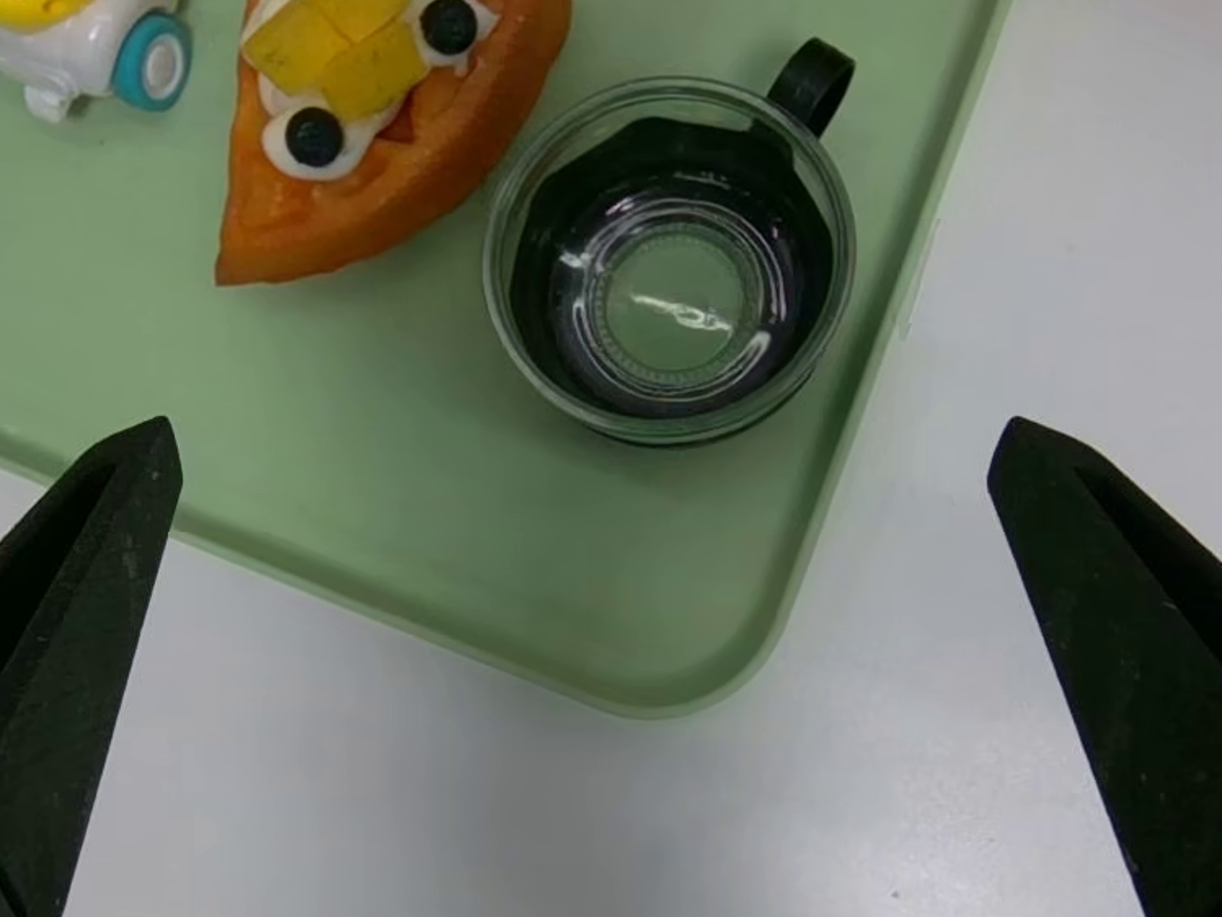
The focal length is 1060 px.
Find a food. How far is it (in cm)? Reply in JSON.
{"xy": [405, 38], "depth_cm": 23.3}
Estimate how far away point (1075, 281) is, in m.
0.25
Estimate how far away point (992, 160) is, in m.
0.26
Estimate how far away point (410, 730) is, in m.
0.28
